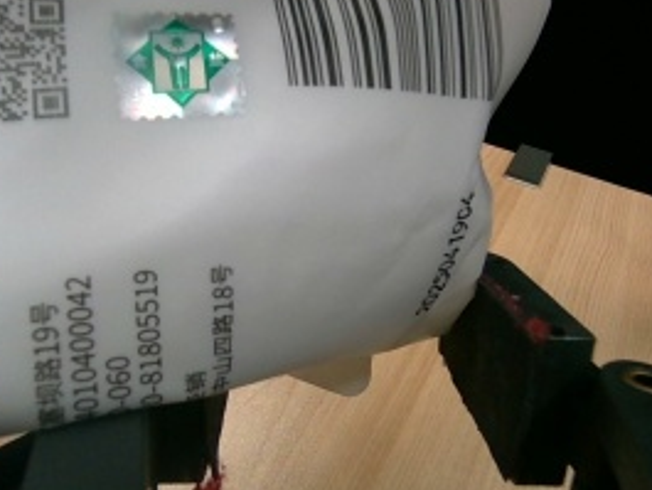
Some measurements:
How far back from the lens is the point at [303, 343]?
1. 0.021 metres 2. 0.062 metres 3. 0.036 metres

2. 0.062 metres

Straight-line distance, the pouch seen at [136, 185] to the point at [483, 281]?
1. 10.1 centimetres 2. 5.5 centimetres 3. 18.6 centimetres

2. 5.5 centimetres

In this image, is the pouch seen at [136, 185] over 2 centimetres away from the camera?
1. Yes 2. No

1. Yes

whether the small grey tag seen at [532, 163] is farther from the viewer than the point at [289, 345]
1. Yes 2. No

1. Yes

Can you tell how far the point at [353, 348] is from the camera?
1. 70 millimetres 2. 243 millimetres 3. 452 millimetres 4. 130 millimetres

1. 70 millimetres

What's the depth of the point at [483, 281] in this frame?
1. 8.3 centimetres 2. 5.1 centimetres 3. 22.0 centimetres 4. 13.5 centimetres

1. 8.3 centimetres

